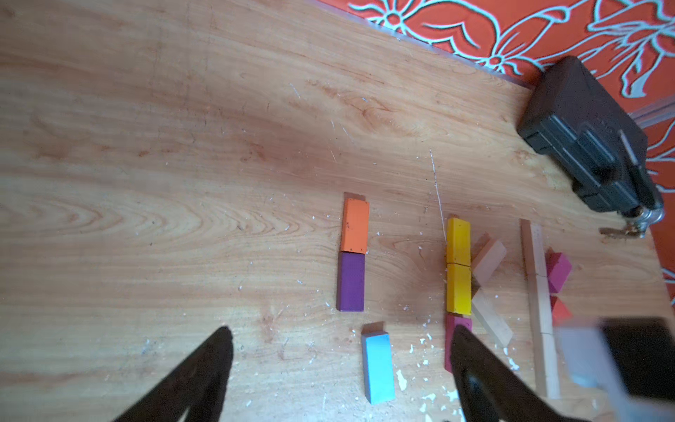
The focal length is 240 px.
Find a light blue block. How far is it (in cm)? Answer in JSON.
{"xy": [378, 366], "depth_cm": 25.4}
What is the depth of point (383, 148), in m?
0.341
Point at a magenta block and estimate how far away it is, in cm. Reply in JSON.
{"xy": [557, 270], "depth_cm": 37.7}
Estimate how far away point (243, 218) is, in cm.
26.0
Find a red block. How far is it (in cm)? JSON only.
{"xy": [558, 311], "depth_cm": 35.9}
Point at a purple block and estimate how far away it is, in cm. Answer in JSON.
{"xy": [351, 281], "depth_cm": 26.8}
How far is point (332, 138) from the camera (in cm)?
31.8
